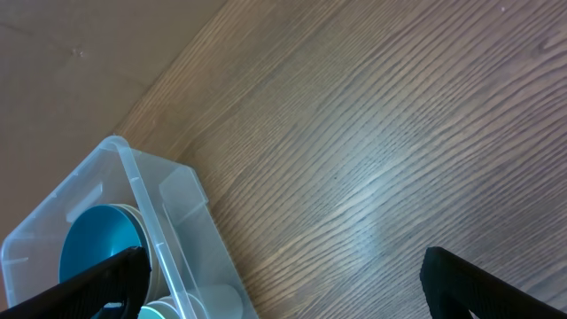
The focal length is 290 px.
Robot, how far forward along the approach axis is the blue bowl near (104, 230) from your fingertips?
Roughly 10.8 in ahead of the tips.
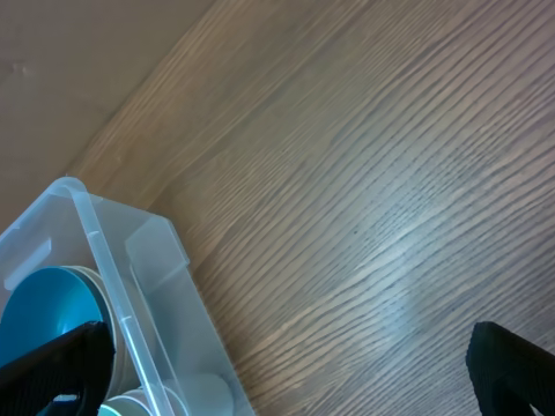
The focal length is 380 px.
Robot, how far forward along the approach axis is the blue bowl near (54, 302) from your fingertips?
Roughly 10.7 in ahead of the tips.
